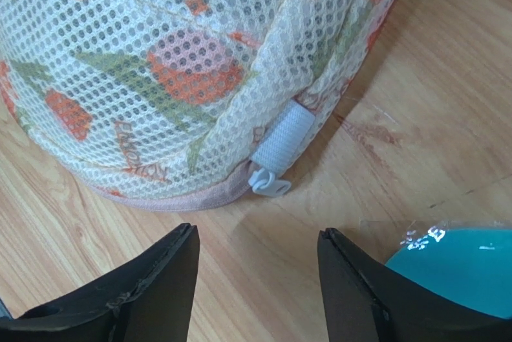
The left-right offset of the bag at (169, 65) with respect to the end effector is 2.5 centimeters to the left.
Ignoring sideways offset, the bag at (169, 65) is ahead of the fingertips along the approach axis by 2.5 centimeters.
